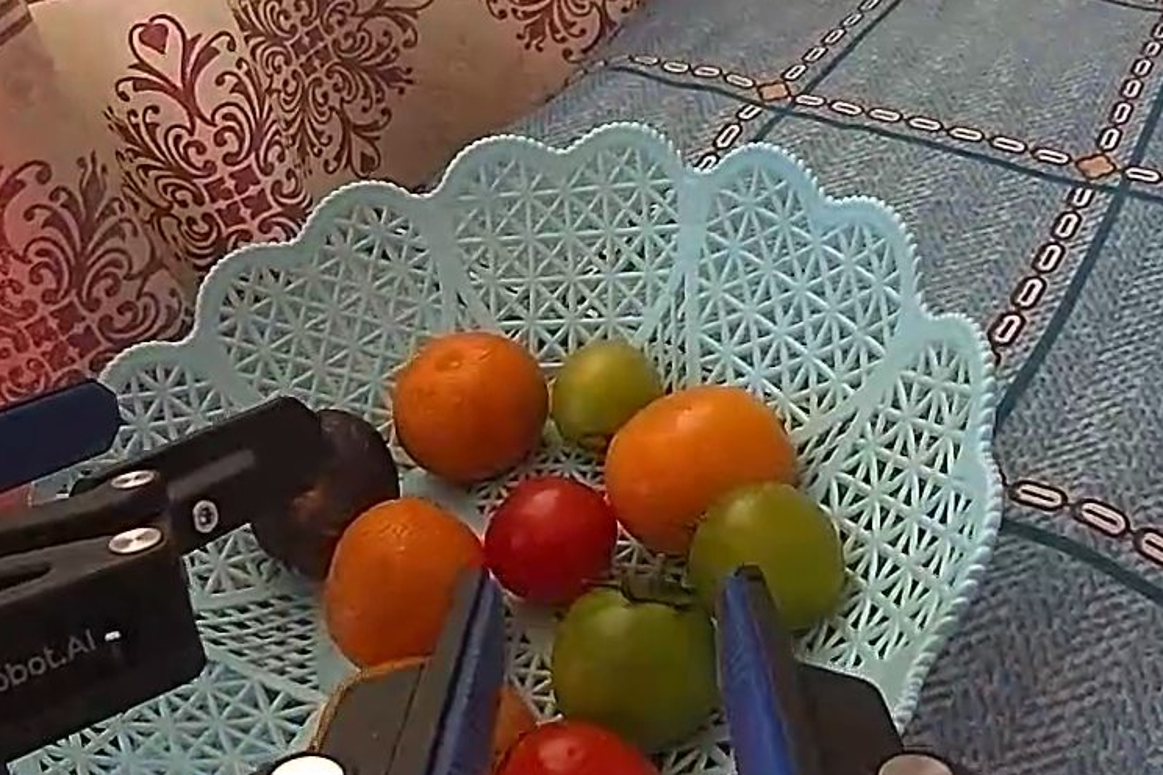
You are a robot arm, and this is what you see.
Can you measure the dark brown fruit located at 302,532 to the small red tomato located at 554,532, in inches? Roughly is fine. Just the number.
3
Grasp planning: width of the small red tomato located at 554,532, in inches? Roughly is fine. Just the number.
1
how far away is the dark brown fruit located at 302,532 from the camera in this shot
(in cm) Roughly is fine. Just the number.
23
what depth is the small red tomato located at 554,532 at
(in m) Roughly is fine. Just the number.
0.20
